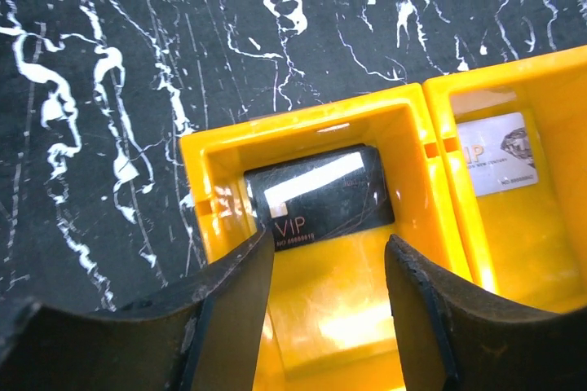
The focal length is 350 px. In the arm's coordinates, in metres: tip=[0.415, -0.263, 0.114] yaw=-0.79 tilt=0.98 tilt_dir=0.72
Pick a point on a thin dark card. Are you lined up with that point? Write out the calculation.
Thin dark card: at (319, 199)
Going straight down, the gripper lands at: (315, 237)
Error right in the picture ≈ 0.003 m
Error up in the picture ≈ 0.025 m
Picture right, in the arm's axes = (cos(yaw), sin(yaw)) = (cos(-0.79), sin(-0.79)) = (0.704, -0.710)
Picture up, in the arm's axes = (-sin(yaw), cos(yaw)) = (0.710, 0.704)
Move = error right * picture right + error up * picture up = 0.003 * (0.704, -0.710) + 0.025 * (0.710, 0.704) = (0.020, 0.015) m
New position = tip + move = (0.415, -0.263) + (0.020, 0.015) = (0.435, -0.248) m
Distance to move = sqrt(0.020^2 + 0.015^2) = 0.025 m
Lined up (within 0.02 m)? 0.025 >= 0.02, so no
